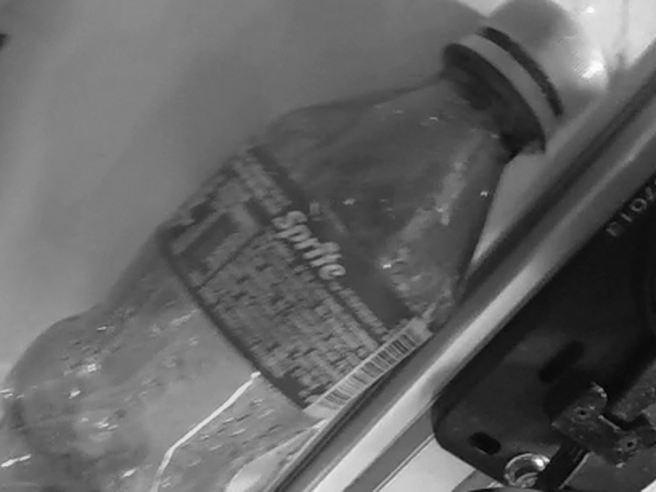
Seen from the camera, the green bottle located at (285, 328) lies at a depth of 12.3 cm.
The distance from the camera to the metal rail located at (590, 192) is 18.1 cm.
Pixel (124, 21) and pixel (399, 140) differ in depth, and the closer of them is pixel (399, 140).
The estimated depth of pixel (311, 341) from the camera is 12.4 cm.
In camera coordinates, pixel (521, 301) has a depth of 19.4 cm.
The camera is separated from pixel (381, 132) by 13.4 cm.
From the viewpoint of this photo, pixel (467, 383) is 19.8 cm away.
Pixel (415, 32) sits 16.2 cm from the camera.
